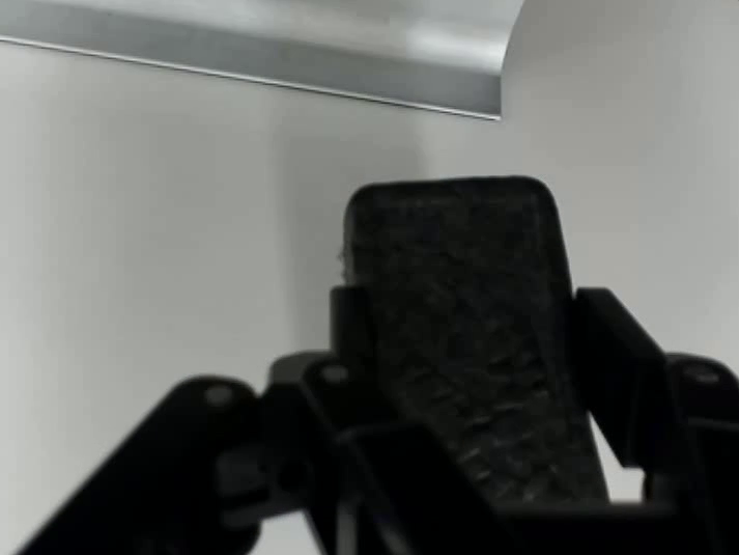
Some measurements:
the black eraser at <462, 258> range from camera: 0.171 m
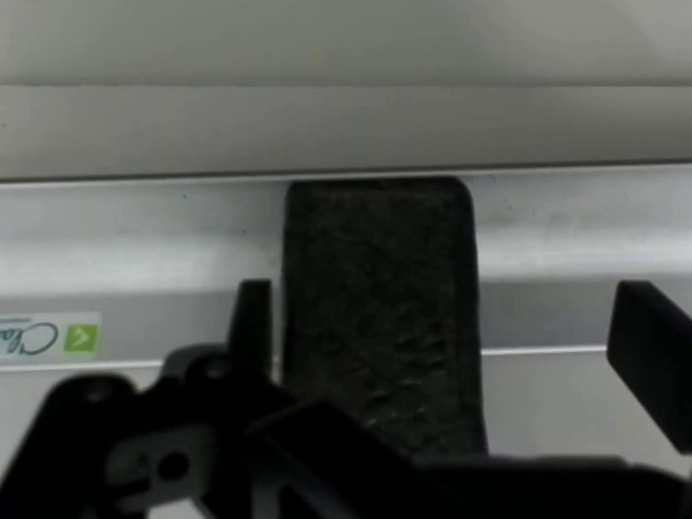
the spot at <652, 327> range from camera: 0.144 m
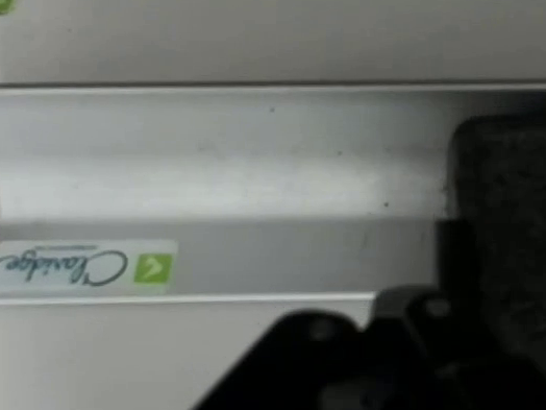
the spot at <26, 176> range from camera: 0.225 m
